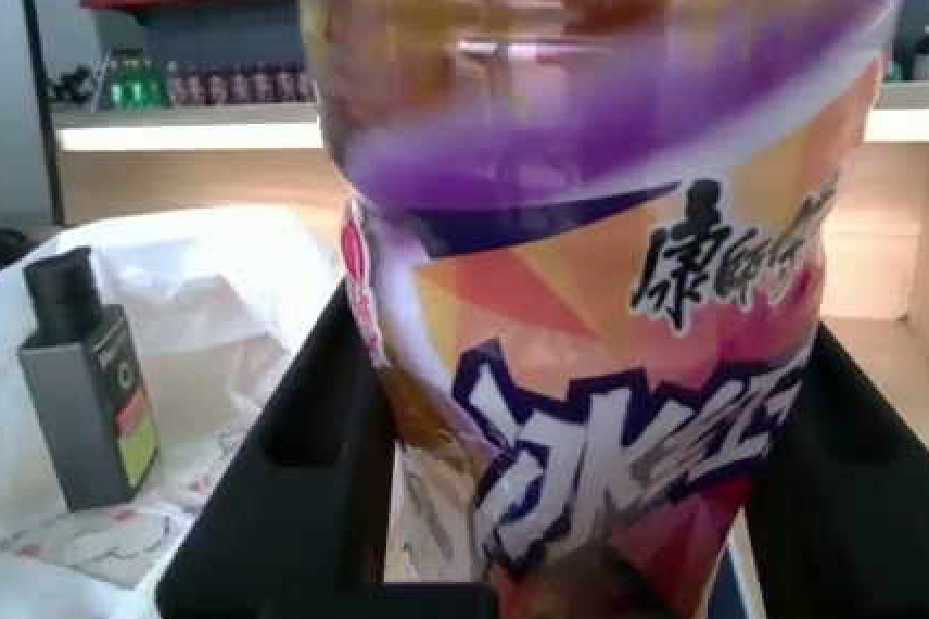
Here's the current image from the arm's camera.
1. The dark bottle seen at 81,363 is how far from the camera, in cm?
I'd estimate 40.3 cm.
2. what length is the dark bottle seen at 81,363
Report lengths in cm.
About 15.1 cm.
